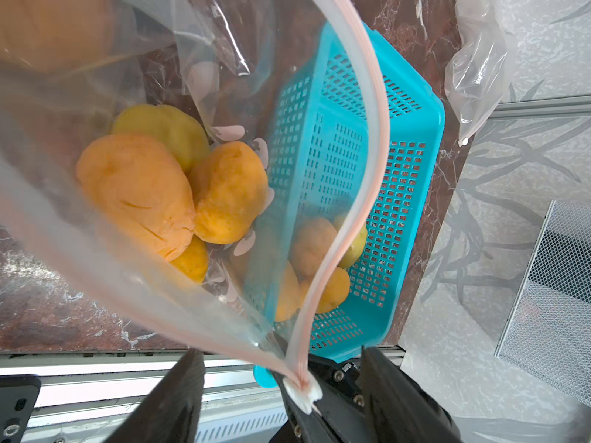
From where this photo was taken, how far away is the spot at pixel (171, 346)?
1: 53.2in
2: 5.3in
3: 11.5in
4: 24.7in
3
what is distance of the spot at pixel (183, 61) to the camera
1: 9.3in
2: 19.8in
1
Estimate the camera's range to the spot at pixel (303, 137).
1: 3.4in
2: 13.6in
3: 8.6in
4: 5.4in
3
Of the spot at pixel (476, 376) and the spot at pixel (344, 291), which lies nearer to the camera?
1: the spot at pixel (344, 291)
2: the spot at pixel (476, 376)
1
I need to know if the spot at pixel (159, 55) is closer than 20in to the camera.
1: No
2: Yes
2
